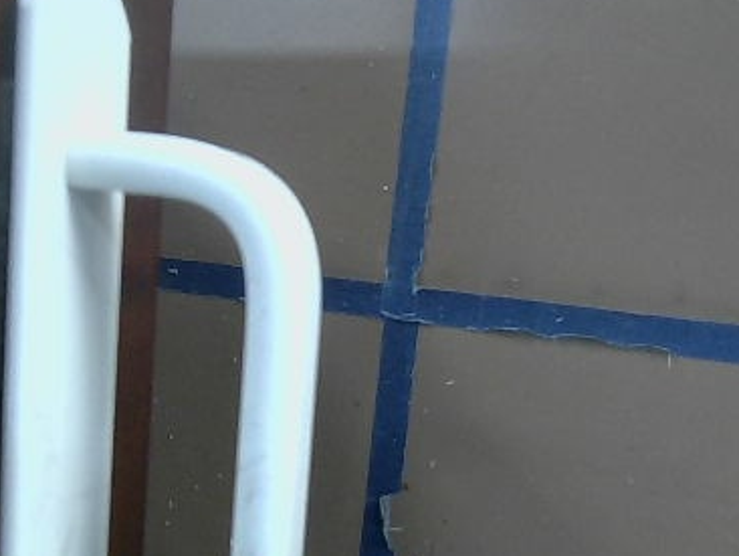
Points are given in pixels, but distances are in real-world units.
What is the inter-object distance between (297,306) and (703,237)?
0.16m

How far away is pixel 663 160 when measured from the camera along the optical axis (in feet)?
0.80

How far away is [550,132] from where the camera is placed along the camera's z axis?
251mm

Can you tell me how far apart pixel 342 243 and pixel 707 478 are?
0.12m

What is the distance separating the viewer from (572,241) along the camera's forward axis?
250 mm

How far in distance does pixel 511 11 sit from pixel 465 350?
90mm

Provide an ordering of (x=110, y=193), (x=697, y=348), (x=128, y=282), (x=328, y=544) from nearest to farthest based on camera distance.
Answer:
(x=110, y=193) < (x=128, y=282) < (x=697, y=348) < (x=328, y=544)

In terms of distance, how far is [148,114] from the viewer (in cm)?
15.6

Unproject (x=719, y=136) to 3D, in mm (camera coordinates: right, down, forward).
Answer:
(88, -35, 242)

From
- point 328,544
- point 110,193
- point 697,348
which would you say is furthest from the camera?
point 328,544

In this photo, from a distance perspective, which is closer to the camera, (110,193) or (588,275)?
(110,193)

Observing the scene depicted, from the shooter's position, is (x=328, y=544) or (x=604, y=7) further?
(x=328, y=544)

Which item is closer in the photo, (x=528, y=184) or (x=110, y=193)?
(x=110, y=193)

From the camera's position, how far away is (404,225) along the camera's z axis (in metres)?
0.26

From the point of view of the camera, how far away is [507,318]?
0.835 ft

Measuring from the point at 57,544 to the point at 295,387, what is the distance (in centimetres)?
4.2

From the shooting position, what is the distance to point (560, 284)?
251mm

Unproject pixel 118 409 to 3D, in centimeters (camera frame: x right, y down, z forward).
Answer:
(-4.2, 2.2, 15.3)

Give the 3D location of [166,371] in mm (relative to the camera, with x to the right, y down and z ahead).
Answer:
(-60, 28, 276)

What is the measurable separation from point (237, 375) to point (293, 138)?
70 mm

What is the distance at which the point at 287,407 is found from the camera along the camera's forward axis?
114 millimetres

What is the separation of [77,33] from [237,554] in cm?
7.0

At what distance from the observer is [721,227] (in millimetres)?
243
